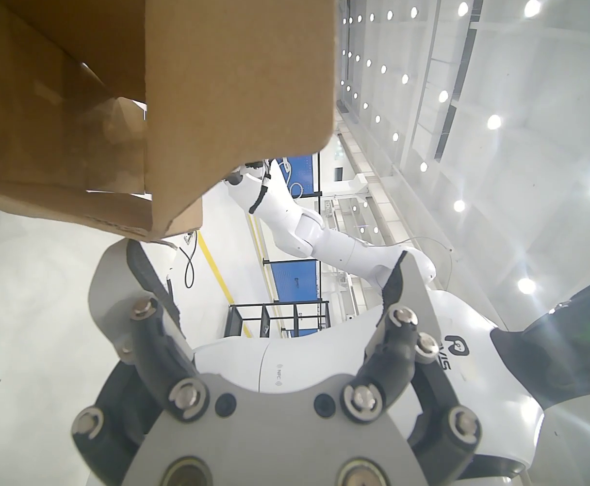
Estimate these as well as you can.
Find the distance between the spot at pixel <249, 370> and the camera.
~1.5 ft
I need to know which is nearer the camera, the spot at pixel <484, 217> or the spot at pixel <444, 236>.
The spot at pixel <484, 217>
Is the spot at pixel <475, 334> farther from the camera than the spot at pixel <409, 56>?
No
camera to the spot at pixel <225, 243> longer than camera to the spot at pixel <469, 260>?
No
